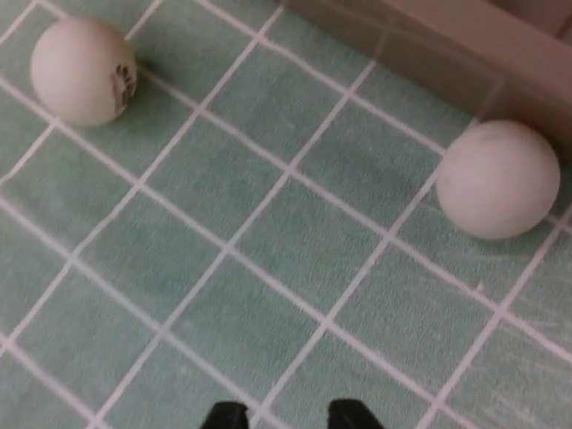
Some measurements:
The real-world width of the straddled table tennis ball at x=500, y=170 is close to 39 mm.
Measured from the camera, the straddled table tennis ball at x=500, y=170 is 219 mm away.
